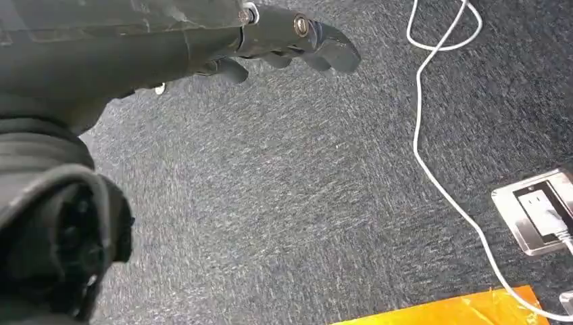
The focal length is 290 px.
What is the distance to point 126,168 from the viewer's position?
1.051 meters

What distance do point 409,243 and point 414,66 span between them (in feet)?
1.178

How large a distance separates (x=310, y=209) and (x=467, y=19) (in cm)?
49.9

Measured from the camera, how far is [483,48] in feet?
1.771

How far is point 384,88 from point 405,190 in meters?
0.226

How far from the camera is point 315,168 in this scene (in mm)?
666

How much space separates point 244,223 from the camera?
0.732 m

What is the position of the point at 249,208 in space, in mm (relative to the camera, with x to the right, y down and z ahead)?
(-106, 113, 734)

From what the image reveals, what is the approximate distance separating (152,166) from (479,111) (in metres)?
0.936

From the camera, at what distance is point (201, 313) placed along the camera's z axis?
2.435 feet

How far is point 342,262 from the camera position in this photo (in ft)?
1.919

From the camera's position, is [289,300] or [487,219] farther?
[289,300]

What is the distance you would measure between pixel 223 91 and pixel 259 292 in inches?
22.69

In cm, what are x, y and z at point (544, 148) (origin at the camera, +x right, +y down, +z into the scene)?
(40.6, -2.5, 45.9)

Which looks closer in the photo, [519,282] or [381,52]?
[519,282]

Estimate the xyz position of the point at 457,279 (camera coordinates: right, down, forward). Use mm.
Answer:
(278, 194, 480)

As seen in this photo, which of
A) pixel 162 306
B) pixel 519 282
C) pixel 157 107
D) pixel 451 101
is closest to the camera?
pixel 519 282

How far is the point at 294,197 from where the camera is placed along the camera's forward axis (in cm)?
67.5

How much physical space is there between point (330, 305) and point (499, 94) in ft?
1.657

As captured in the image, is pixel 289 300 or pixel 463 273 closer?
pixel 463 273

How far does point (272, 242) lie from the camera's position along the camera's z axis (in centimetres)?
67.7

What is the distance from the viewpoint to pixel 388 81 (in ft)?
2.041

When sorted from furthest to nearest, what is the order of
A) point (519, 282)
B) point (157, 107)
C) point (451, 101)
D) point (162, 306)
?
point (157, 107)
point (162, 306)
point (451, 101)
point (519, 282)
